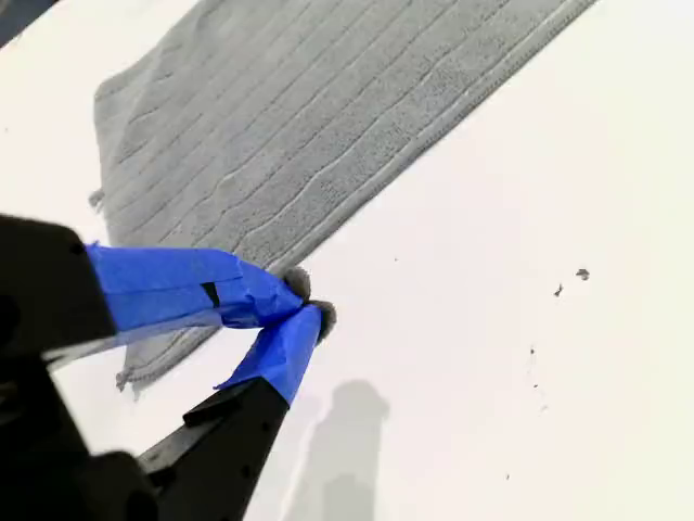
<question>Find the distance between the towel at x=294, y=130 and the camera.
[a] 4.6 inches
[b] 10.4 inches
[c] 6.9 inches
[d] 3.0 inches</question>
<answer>b</answer>
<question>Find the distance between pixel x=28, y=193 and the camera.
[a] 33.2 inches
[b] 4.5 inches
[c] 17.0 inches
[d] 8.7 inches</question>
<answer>c</answer>
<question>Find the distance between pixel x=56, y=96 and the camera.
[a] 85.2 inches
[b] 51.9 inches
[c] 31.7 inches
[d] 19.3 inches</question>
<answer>d</answer>
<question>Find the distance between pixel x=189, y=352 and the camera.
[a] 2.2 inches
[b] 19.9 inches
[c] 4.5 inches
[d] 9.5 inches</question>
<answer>d</answer>
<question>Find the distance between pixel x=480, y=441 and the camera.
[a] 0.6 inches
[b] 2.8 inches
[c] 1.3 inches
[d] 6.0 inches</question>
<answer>d</answer>
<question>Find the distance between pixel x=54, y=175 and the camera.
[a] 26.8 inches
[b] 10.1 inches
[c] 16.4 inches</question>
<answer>c</answer>
